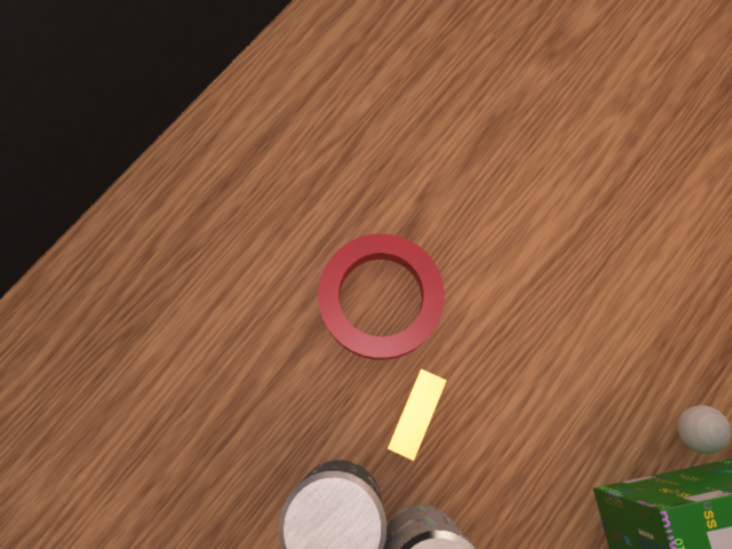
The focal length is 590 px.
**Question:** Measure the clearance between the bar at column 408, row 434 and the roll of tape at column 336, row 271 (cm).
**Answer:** approx. 1.8 cm

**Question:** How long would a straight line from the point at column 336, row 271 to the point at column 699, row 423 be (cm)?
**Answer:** approx. 33.0 cm

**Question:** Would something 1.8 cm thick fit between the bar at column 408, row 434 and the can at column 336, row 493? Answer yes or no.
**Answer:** yes

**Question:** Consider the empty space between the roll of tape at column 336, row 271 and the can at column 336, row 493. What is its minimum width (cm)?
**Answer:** approx. 9.0 cm

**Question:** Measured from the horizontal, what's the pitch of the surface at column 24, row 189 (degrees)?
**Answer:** approx. 90°

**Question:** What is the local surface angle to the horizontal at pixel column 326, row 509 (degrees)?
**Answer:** approx. 0°

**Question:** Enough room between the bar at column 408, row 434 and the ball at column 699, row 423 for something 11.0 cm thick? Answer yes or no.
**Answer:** yes

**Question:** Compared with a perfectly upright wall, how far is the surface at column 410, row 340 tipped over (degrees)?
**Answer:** approx. 90°

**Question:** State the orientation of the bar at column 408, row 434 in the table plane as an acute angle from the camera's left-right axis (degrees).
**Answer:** approx. 66°

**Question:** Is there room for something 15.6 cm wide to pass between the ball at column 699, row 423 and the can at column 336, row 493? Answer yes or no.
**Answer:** yes

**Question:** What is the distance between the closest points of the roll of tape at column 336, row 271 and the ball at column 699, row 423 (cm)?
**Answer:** approx. 22.2 cm

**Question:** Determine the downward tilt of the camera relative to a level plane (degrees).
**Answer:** approx. 77°

